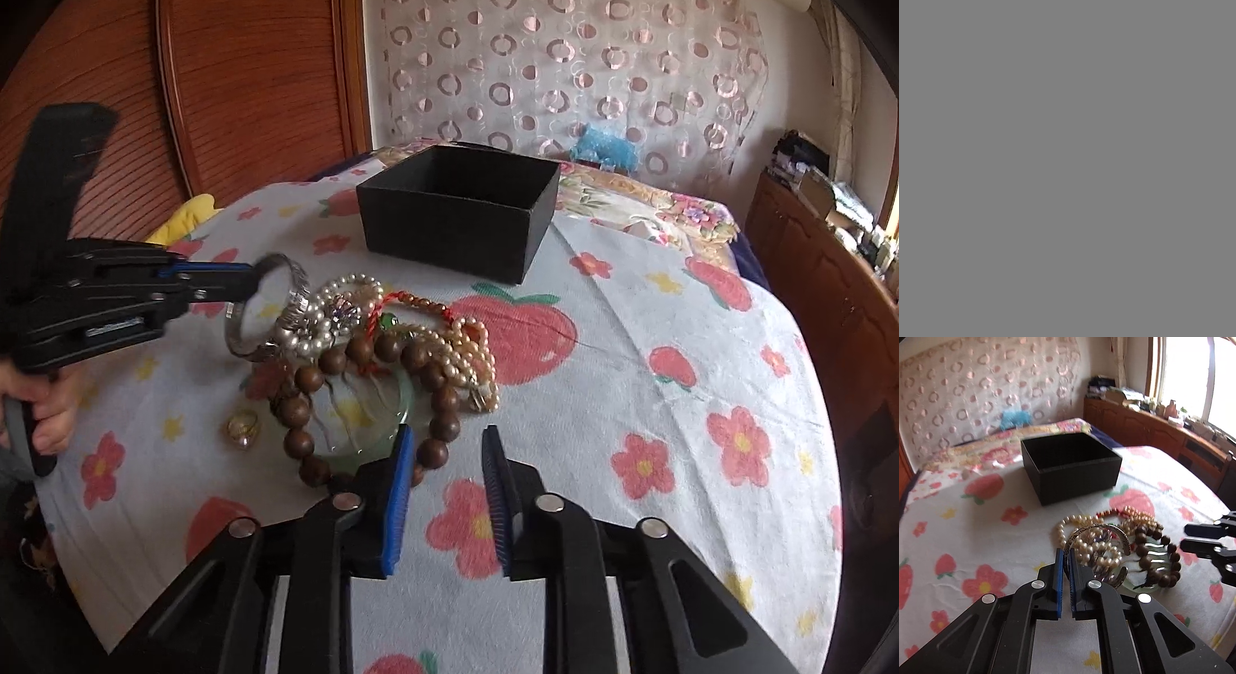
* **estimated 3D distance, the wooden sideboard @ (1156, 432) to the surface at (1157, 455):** 1.103 m.
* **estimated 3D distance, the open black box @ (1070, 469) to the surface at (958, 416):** 1.967 m.
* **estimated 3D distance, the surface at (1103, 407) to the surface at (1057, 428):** 0.862 m.
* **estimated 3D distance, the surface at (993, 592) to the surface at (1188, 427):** 1.771 m.
